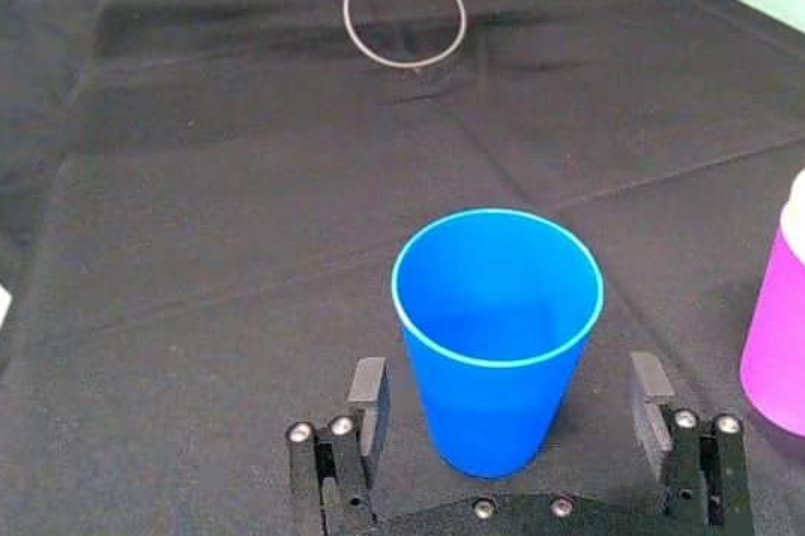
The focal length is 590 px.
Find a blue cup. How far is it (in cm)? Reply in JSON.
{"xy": [499, 290], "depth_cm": 22.2}
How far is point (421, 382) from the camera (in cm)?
18.4
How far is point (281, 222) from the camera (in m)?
0.32
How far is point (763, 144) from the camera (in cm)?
39.0
